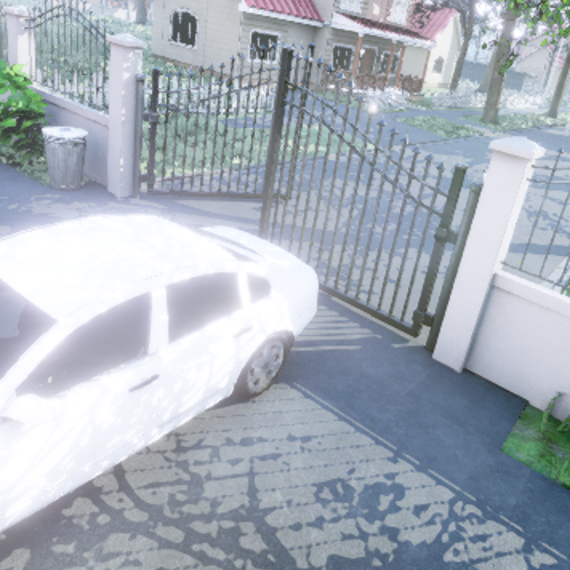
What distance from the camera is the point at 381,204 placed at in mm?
10793

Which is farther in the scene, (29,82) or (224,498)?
(29,82)

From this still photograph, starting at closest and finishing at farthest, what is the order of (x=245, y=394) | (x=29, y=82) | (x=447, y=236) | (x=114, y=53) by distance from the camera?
(x=245, y=394) → (x=447, y=236) → (x=114, y=53) → (x=29, y=82)

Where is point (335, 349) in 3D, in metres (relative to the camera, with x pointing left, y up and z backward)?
(-0.59, -0.69, -5.77)

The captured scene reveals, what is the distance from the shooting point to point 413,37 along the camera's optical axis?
85.9ft

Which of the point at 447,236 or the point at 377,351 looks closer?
the point at 447,236

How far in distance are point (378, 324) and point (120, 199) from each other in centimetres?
504

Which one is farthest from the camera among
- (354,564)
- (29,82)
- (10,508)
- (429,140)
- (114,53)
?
(429,140)

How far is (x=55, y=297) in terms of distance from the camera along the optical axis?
3429 millimetres

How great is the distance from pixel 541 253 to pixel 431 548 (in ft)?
24.4

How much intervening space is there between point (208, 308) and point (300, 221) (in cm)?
475

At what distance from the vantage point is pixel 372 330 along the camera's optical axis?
6.22 metres

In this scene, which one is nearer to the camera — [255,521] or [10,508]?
[10,508]

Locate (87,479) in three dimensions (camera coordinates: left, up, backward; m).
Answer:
(1.27, -1.25, -3.69)

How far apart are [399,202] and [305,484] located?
8.09 meters

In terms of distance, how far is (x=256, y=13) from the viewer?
20.8 metres

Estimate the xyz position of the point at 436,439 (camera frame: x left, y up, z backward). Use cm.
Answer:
(-140, -139, -472)

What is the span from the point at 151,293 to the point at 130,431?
3.15 feet

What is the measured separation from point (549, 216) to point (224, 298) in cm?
1030

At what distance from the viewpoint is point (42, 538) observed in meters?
3.57

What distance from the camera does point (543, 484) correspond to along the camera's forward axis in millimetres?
4387

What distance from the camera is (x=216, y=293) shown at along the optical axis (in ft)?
15.4

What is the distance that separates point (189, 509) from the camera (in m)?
3.85
